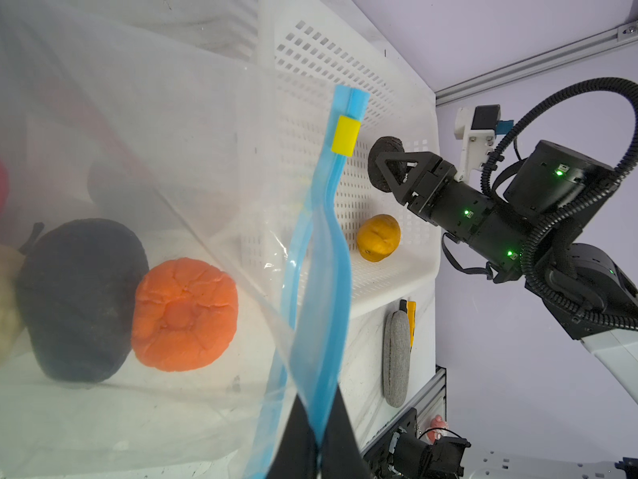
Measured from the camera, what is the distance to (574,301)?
0.246 meters

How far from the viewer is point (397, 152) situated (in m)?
0.359

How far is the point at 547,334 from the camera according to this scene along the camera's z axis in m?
0.614

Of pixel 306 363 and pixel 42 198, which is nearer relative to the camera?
pixel 306 363

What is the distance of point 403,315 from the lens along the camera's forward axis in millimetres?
526

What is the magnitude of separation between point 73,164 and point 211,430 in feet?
0.778

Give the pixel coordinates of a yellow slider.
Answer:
(345, 135)

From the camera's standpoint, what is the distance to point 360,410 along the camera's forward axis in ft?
1.512

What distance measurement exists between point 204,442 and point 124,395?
9.1 centimetres

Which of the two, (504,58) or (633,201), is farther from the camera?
(504,58)

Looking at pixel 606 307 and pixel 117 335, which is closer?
pixel 117 335

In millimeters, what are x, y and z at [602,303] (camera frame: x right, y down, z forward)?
(251, 53, 237)

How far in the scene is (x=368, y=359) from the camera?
1.562 feet

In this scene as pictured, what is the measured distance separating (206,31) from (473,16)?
511mm

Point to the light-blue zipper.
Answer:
(329, 248)

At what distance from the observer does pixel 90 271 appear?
0.182m

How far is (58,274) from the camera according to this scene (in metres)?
0.171

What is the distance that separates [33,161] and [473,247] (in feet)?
1.277

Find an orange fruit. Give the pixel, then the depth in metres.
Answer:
(184, 314), 0.179 metres

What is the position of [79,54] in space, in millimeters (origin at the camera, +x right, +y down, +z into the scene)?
(-175, -126, 195)
